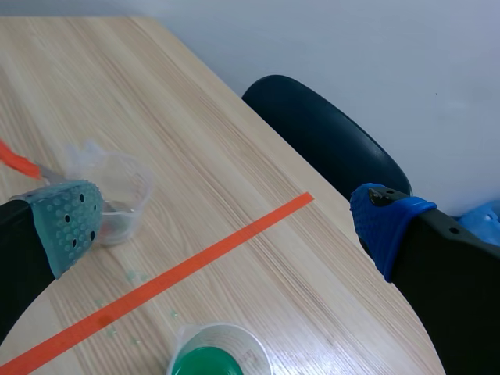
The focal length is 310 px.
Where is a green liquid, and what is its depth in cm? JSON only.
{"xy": [207, 359], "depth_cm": 31.6}
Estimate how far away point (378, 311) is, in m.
0.447
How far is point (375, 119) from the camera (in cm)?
115.5
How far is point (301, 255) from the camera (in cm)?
47.0
